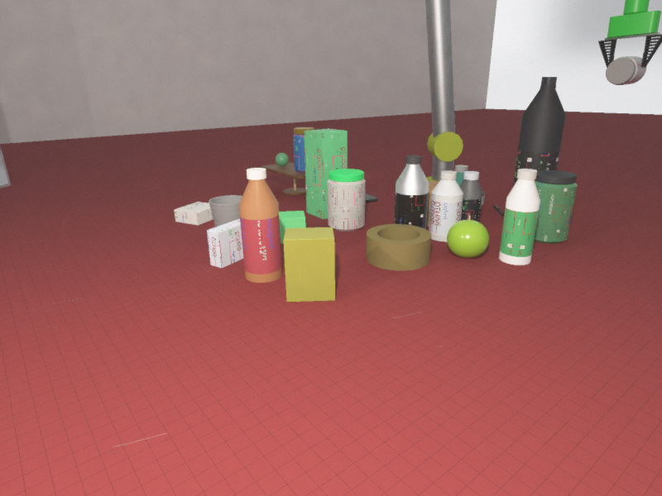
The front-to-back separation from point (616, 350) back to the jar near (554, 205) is 315 millimeters.
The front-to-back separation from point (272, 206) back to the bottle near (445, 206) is 181 millimeters.
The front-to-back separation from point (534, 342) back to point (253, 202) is 132 millimeters.
